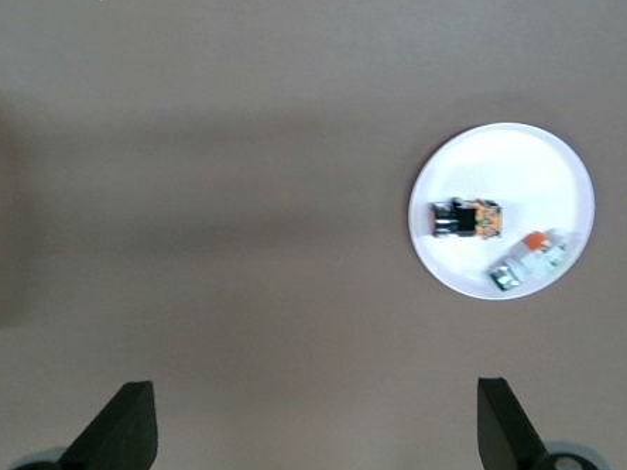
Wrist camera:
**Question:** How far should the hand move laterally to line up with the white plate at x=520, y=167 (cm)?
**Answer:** 18.3 to the right

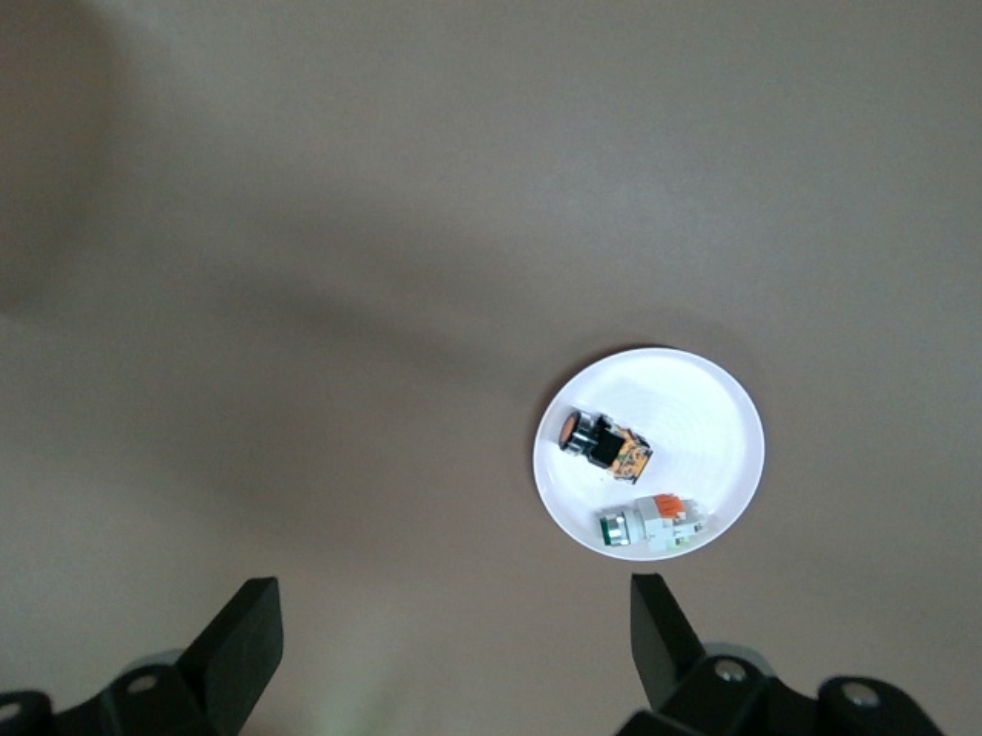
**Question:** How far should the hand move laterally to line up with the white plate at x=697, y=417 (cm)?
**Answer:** 17.7 to the right

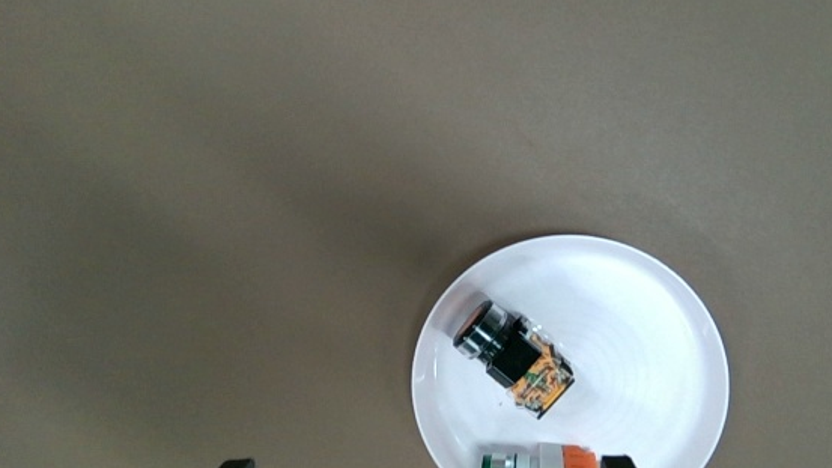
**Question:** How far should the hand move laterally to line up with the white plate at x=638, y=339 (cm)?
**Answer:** 11.4 to the right

